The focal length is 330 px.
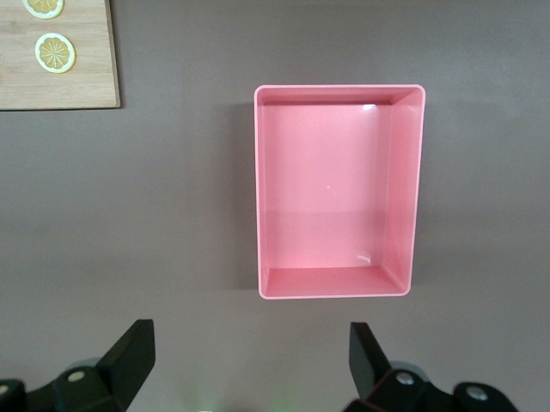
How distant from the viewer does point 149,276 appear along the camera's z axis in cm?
61.6

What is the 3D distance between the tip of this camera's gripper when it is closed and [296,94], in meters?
0.417

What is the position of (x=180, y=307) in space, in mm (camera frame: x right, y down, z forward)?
(-185, 191, 630)

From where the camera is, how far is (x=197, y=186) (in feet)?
1.918

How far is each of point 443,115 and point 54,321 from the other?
31.77 inches

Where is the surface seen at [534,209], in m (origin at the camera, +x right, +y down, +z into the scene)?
(0.471, 0.005, 0.604)

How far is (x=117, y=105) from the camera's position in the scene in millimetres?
546

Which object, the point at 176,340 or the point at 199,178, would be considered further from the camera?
the point at 176,340

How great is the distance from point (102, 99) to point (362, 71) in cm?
43.1

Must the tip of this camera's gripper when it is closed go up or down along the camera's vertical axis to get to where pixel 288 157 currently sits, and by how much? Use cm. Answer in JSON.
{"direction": "up", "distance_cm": 14.6}

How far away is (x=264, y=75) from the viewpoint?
1.801 feet

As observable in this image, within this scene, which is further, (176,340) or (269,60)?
(176,340)

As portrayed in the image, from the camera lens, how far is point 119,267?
611 mm

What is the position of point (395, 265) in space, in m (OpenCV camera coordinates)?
(0.202, 0.100, 0.565)

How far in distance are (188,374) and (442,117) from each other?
0.679 m

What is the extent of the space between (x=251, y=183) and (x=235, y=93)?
152mm

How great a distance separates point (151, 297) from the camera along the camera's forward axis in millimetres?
625

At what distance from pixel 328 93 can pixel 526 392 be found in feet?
2.393

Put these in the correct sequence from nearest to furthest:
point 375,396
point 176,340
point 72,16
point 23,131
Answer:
point 375,396
point 72,16
point 23,131
point 176,340

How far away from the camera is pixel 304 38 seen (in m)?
0.538

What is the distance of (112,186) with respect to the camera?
0.581 meters

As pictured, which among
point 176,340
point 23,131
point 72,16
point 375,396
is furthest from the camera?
point 176,340

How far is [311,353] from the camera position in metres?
0.655

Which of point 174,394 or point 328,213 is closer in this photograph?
point 328,213

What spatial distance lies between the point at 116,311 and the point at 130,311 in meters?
0.026

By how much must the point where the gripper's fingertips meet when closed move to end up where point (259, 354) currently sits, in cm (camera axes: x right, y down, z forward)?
(-2.3, 23.2, 49.0)

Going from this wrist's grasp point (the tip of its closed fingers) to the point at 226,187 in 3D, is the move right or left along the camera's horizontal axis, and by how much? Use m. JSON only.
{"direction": "left", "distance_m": 0.078}
